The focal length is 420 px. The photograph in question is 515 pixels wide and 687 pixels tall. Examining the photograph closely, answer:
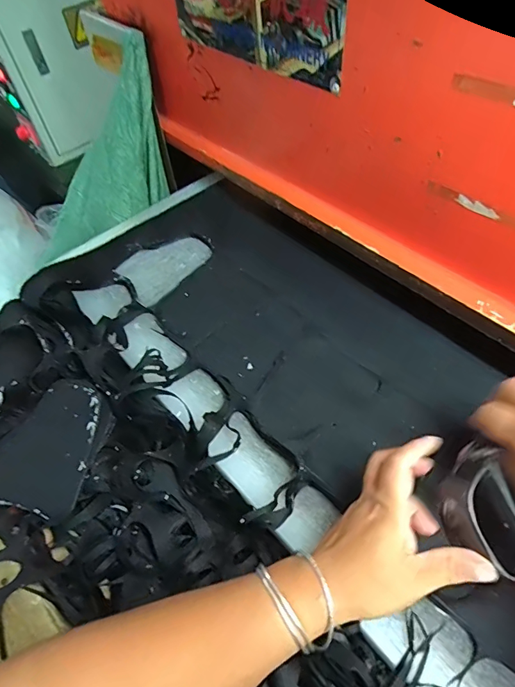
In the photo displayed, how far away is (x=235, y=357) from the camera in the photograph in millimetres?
496

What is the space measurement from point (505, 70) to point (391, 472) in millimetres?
313

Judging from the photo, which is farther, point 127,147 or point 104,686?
point 127,147

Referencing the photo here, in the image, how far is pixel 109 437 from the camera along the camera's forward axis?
0.45 metres

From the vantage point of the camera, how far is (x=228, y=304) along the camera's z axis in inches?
21.39

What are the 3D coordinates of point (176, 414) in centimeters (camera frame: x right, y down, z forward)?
(-9.0, 7.9, 46.7)

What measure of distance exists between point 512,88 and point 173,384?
1.324ft

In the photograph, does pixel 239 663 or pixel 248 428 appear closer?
pixel 239 663

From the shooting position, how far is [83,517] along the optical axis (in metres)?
0.40

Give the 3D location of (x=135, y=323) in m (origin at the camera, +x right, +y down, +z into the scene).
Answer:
(-0.157, -0.026, 0.543)

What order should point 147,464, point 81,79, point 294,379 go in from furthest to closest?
point 81,79
point 294,379
point 147,464

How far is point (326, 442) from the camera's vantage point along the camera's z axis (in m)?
0.42

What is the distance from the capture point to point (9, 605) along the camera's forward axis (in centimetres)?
34.3

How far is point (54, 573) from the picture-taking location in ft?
1.20

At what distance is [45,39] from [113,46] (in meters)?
0.38

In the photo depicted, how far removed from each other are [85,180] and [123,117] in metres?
0.15

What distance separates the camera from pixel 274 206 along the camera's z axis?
1.913 feet

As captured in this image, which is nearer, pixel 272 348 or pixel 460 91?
pixel 460 91

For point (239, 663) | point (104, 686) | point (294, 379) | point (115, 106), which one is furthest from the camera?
point (115, 106)

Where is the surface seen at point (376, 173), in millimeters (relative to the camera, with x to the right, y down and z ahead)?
(128, -182, 451)

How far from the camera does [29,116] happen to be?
3.270 feet

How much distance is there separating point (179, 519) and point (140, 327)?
247 mm

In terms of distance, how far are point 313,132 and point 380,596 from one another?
47.7 centimetres
